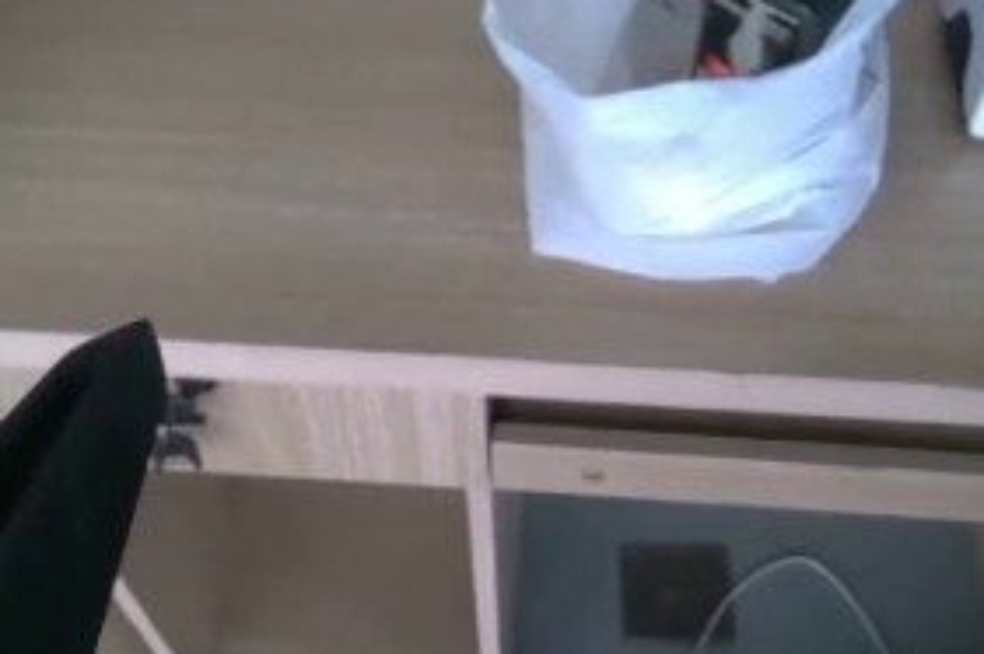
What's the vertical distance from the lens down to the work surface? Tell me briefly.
It's 40.9 centimetres up.

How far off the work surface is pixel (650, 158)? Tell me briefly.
It's 8.0 centimetres up.

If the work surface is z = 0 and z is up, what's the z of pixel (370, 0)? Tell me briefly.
Its height is 0.0 centimetres.

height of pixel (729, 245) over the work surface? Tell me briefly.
Its height is 4.1 centimetres.

